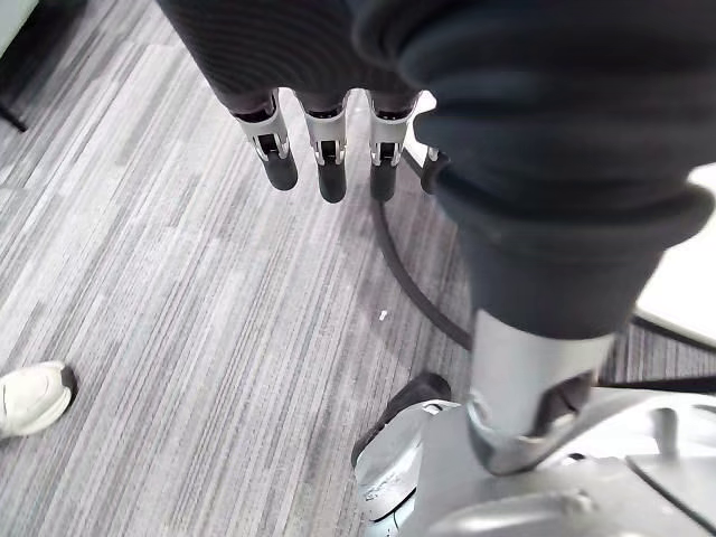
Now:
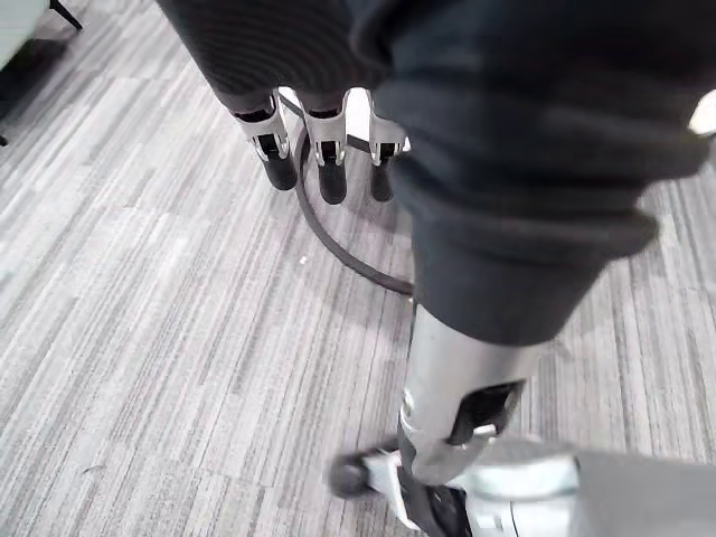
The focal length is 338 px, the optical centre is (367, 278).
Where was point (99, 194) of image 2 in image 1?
[136, 205]
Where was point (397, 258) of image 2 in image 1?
hidden
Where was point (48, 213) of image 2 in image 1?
[79, 226]
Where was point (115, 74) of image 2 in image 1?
[147, 39]
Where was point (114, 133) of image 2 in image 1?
[149, 123]
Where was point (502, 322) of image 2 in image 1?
on the gripper
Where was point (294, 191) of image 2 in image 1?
[371, 220]
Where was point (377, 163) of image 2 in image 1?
on the gripper
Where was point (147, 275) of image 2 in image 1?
[198, 319]
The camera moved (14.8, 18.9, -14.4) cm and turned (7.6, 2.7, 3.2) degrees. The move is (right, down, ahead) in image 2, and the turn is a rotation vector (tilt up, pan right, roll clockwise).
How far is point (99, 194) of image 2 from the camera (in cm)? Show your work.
Same point in image 1: (136, 205)
Lens distortion: small
Without the rotation = (136, 205) rotated by (-7.6, -2.7, -3.2) degrees = (114, 263)
Disparity in y = 263 − 194 = 69 px
Pixels from centre = 263 − 278 = -15 px
Depth = (focal length × move down − pixels from centre × move ahead) ÷ disparity = (338 × 18.9 − (-15) × (-14.4)) ÷ 69 = (6388.2 − 216) ÷ 69 = 6172.2 ÷ 69 = 89.5 cm
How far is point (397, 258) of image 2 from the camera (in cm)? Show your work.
Same point in image 1: hidden, so can't triangulate
Depth ≈ 74.1 cm
